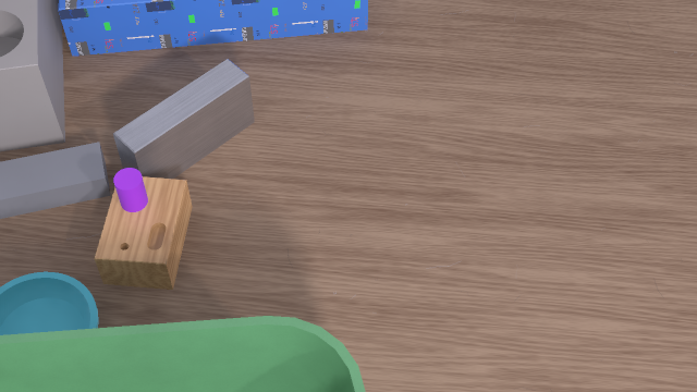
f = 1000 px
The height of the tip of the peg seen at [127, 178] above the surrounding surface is 2.3 cm.
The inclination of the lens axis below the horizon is 54 deg.
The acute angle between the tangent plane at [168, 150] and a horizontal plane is 90 deg.
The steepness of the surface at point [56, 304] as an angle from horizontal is 1 deg.
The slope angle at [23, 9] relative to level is 0 deg.
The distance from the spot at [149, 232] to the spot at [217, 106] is 9.9 cm.
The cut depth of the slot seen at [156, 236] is 0.5 cm.
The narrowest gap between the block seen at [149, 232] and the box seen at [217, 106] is 0.4 cm.
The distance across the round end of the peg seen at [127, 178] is 1.7 cm.
